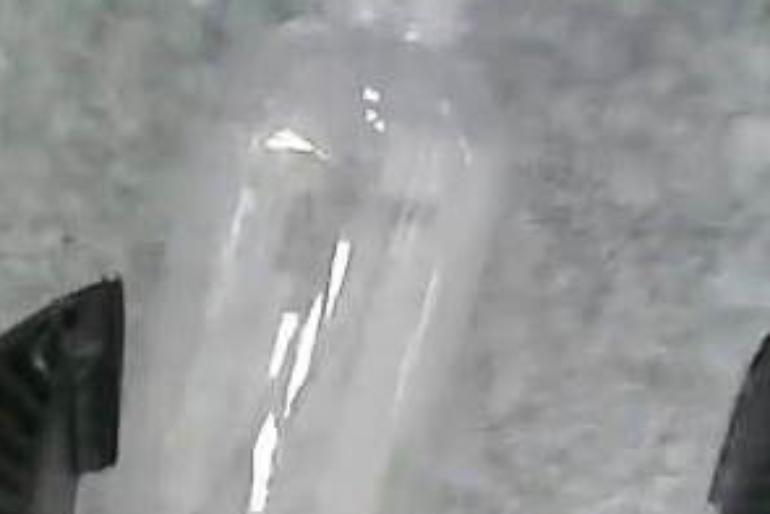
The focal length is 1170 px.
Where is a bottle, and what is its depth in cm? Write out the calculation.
Location: (340, 194)
Edges: (162, 285), (449, 361)
Apparent size = sqrt((449 - 162)**2 + (361 - 285)**2) = 297 px
Physical size ~ 4.8 cm
Distance = focal length * physical size / apparent size = 1170 * 4.8 / 297 = 18.9 cm
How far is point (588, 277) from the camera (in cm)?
18.6
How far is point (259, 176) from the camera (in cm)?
17.7
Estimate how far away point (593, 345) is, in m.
0.189
